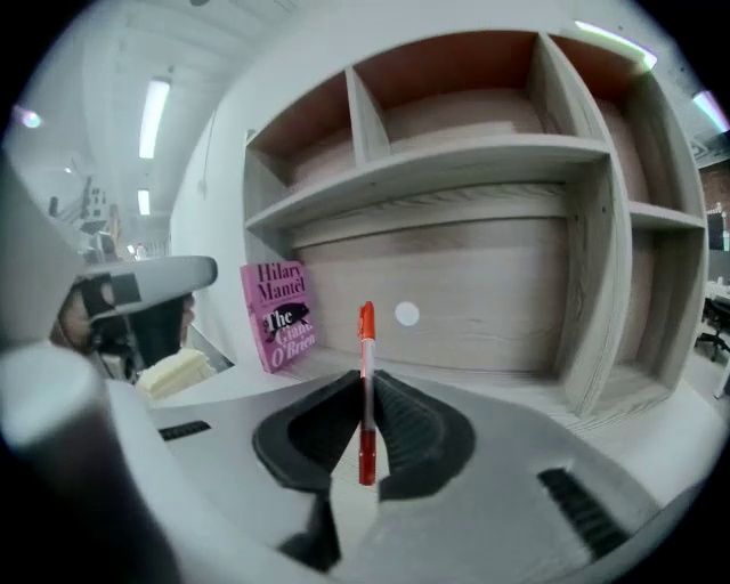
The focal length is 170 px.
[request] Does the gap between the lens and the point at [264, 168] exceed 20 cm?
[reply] yes
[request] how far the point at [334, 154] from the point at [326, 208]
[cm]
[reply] 16.2 cm
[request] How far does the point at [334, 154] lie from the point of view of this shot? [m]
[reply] 0.335 m
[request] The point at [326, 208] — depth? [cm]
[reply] 30.0 cm
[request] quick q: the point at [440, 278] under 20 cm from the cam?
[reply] no
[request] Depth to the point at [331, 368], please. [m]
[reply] 0.353 m
